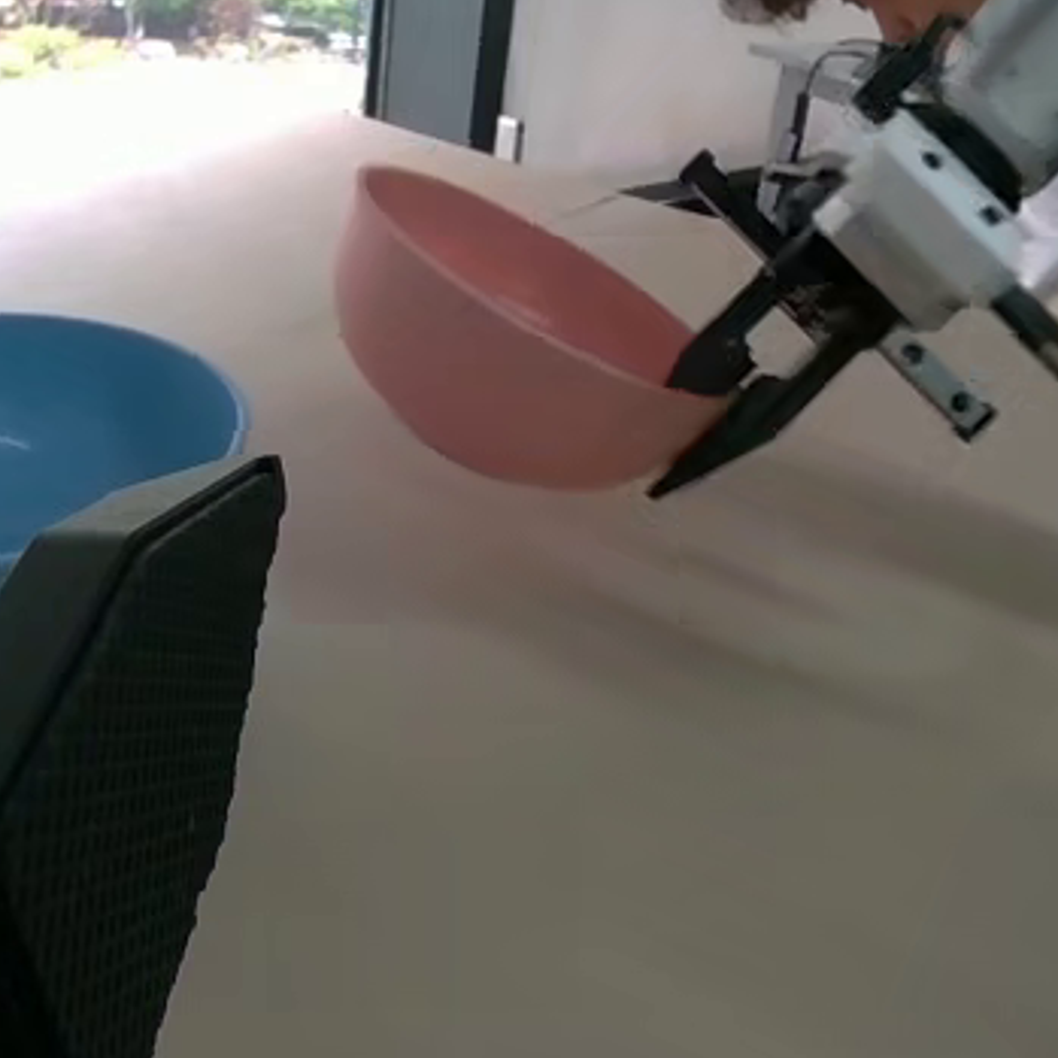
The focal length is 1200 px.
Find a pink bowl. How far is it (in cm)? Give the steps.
Pixel: (510, 350)
Endpoints: (341, 262), (687, 444)
Size in the image = sqrt((687 - 341)**2 + (444 - 262)**2) = 391 px
Physical size ~ 11.9 cm
Distance from the camera = focal length * physical size / size in the image = 1200 * 11.9 / 391 = 36.5 cm
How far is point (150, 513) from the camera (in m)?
0.080
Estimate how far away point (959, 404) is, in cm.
37.4
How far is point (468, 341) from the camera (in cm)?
33.8
